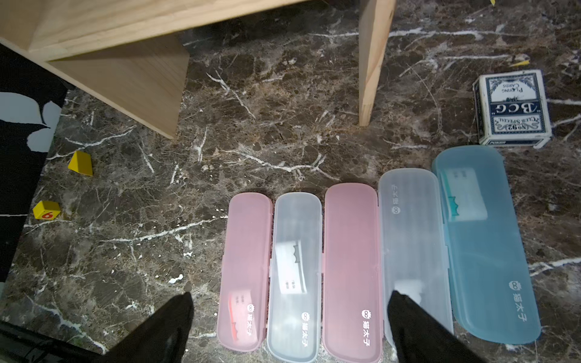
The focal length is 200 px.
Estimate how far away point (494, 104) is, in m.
0.274
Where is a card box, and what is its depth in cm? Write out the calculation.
Pixel: (512, 107)
Endpoints: (508, 72), (516, 145)
Span in pixels = √((516 − 508)² + (145 − 72)²) = 73 px
Physical span ≈ 9.5 cm
Depth = focal length × physical span ÷ span in pixels = 200 × 9.5 ÷ 73 = 26.0 cm
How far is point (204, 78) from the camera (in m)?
0.449
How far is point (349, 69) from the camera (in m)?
0.363
